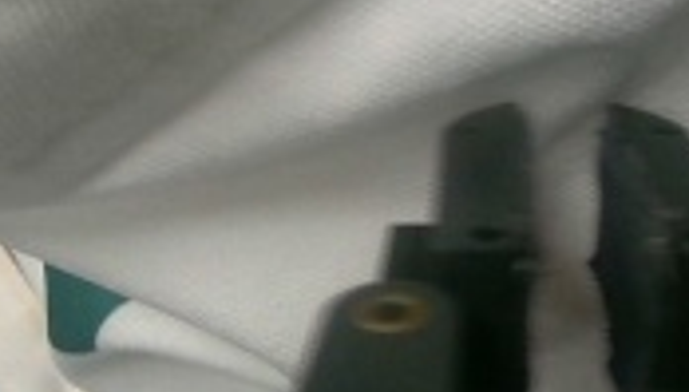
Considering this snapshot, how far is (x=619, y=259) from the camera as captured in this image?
0.088 meters

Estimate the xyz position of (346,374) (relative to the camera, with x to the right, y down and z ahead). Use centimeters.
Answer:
(0.0, 1.3, 6.5)

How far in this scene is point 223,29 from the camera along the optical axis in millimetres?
105

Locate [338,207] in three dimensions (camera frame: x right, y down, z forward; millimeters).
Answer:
(0, 2, 134)

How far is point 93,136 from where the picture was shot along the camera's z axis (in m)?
0.118

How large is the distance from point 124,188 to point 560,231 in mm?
61

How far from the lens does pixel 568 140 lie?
0.114 metres

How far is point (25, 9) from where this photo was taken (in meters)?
0.098

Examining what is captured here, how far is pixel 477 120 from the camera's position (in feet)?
0.338

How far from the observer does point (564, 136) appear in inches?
4.47

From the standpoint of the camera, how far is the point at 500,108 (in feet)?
0.350

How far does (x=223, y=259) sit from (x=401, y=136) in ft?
0.134

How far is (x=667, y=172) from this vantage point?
3.33 inches

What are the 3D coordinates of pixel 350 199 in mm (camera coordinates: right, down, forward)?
(2, 0, 133)
